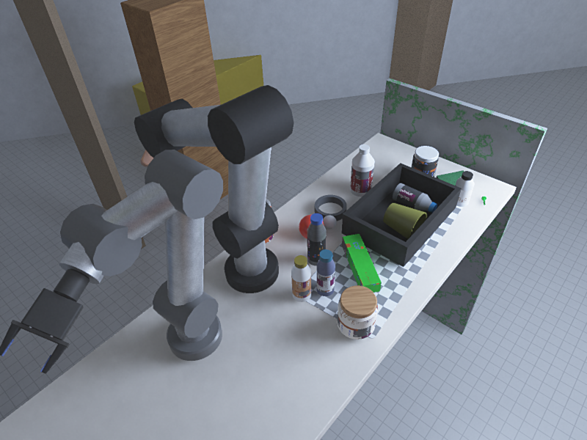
(1) What distance is the jar at column 425, row 160 from the camera at? A rough figure will do.
Solution: It's 52 inches away.
(2) What depth would a depth sensor at the camera report for the cup at column 403, row 219? A rough figure will do.
Solution: 47 inches.
(3) Does the spot at column 133, row 235 appear closer to the camera than the spot at column 104, row 397 in this picture?
Solution: yes
(4) The jar at column 425, row 160 to the cup at column 403, row 219, how far? A rough figure will do.
Solution: That's roughly 10 inches.
(5) distance camera the bottle at column 325, row 273
A rough figure will do.
Solution: Approximately 41 inches.
(6) Report the depth value at the spot at column 380, row 340. A rough figure will do.
Solution: Approximately 40 inches.
